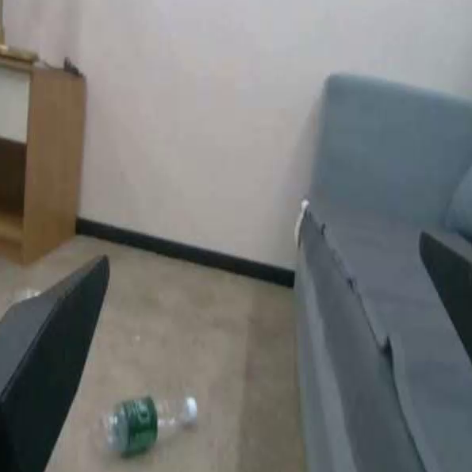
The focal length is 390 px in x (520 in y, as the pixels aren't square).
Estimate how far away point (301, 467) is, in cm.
69.5
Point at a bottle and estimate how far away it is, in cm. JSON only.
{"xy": [138, 423], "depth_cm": 63.5}
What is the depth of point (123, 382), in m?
0.797
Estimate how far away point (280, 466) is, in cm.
68.9
